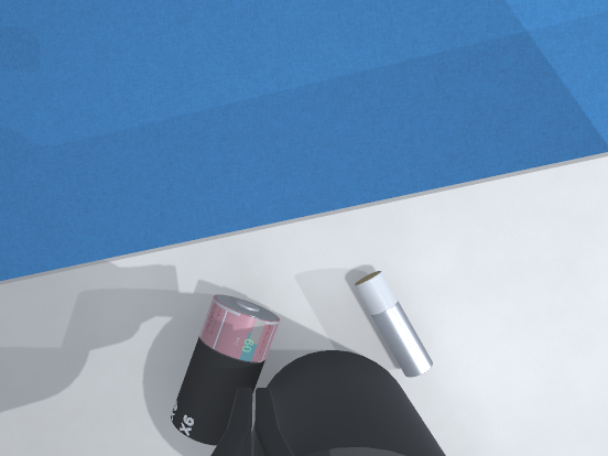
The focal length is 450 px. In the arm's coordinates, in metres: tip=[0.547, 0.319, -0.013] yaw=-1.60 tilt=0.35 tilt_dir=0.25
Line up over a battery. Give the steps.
Battery: pixel (223, 366)
Where the gripper would land: (272, 339)
Offset right in the image ~ -0.021 m
Offset up in the image ~ -0.010 m
Image right, in the arm's axes = (cos(yaw), sin(yaw)) = (cos(-1.60), sin(-1.60)) = (-0.029, -1.000)
Image up, in the arm's axes = (-sin(yaw), cos(yaw)) = (1.000, -0.029)
Move = offset right * image right + offset up * image up = -0.021 * (-0.029, -1.000) + (-0.010) * (1.000, -0.029) = (-0.009, 0.021) m
Target = tip + move = (0.547, 0.319) + (-0.009, 0.021) = (0.538, 0.340) m
Distance to move = sqrt((-0.009)**2 + 0.021**2) = 0.023 m
Lined up before moving (within 0.02 m)? 0.023 >= 0.02, so no
